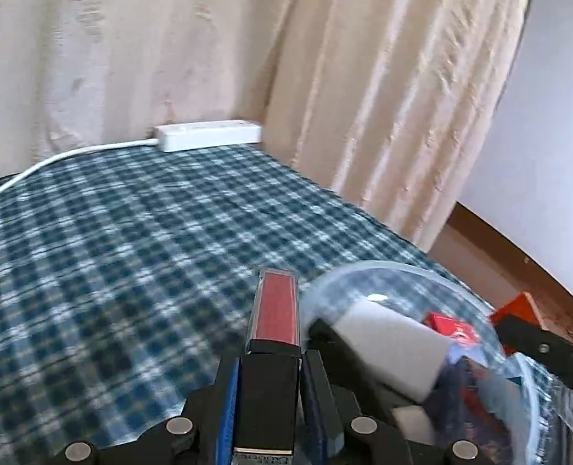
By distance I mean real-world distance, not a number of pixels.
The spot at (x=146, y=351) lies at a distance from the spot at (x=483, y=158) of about 2676 millimetres.
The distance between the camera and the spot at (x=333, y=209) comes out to 423 millimetres.
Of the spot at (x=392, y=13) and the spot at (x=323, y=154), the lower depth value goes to the spot at (x=392, y=13).
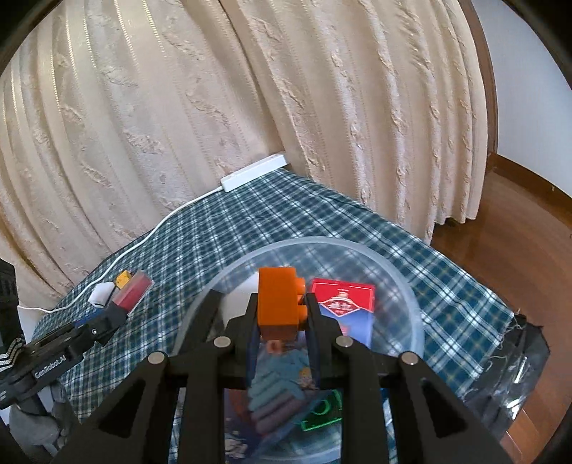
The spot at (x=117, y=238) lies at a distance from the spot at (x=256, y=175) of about 431 millimetres.
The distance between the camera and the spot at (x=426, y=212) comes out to 841 millimetres.
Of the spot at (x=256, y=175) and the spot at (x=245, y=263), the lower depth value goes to the spot at (x=245, y=263).
